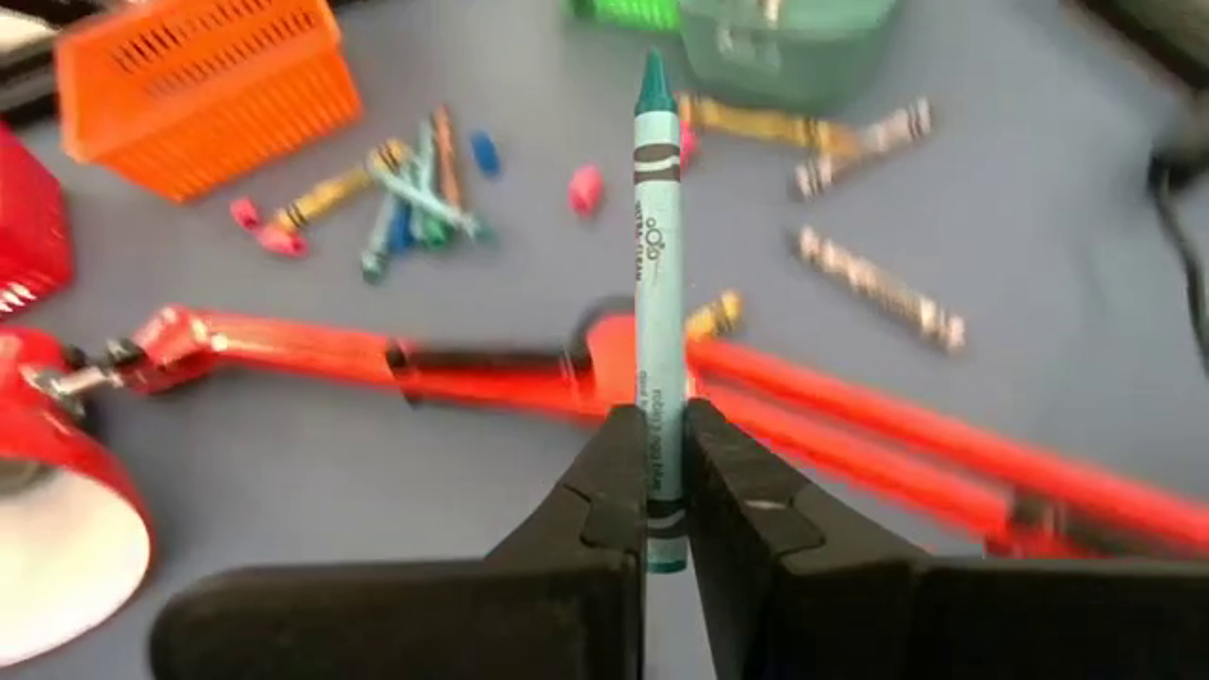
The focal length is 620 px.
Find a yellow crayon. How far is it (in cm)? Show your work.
Position in the image: (337, 187)
Opposite edges: (276, 226), (404, 146)
Span in the image = √((404 - 276)² + (226 - 146)²) = 151 px
Physical span ≈ 8.3 cm
Depth = focal length × physical span / span in the image = 620 × 8.3 / 151 = 34.1 cm
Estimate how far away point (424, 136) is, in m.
0.349
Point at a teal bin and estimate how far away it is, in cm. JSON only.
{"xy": [783, 53], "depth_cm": 28.6}
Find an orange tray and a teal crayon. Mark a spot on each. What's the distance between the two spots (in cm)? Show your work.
Orange tray: at (220, 55), depth ≈ 39.8 cm
Teal crayon: at (656, 119), depth ≈ 10.5 cm
Gap across the image ≈ 29.8 cm
Depth gap = 39.8 - 10.5 = 29.3 cm
Straight-line distance = √(gap across the image² + depth gap²) = √(29.8² + 29.3²) = 41.8 cm
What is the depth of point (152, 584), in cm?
26.2
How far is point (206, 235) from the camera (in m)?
0.351
